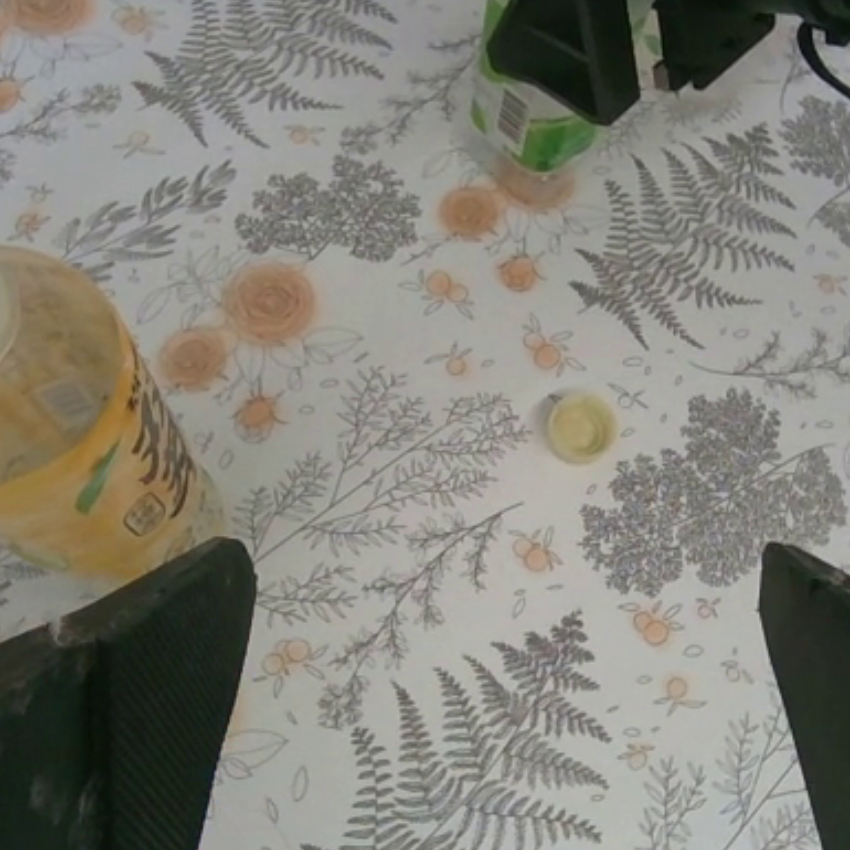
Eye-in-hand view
Suppose you stand behind the camera facing the same way. Which shoulder, left or right, is the small yellowish bottle cap at (x=577, y=427) closer to?
=> right
Rejecting the object shown lower in the frame, which of the squat green-tinted bottle at (x=537, y=104) or the small yellowish bottle cap at (x=577, y=427) would be chosen?
=> the squat green-tinted bottle
Printing this photo line by line beginning at the top, would the squat green-tinted bottle at (x=537, y=104) start printing later than the small yellowish bottle cap at (x=577, y=427)?
=> no
